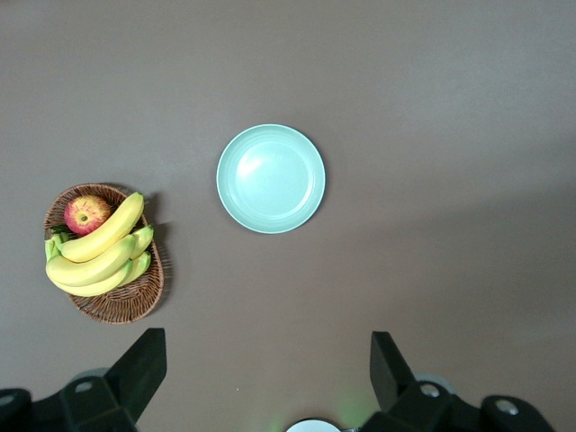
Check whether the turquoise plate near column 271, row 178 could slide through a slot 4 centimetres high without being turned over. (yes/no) Yes
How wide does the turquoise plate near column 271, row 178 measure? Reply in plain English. 19.7 centimetres or so.
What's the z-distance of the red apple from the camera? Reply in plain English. The red apple sits about 61.1 centimetres away.
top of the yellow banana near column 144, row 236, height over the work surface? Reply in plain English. It reaches 6.5 centimetres.
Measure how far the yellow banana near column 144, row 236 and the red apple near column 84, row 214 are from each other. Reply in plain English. Approximately 10.9 centimetres.
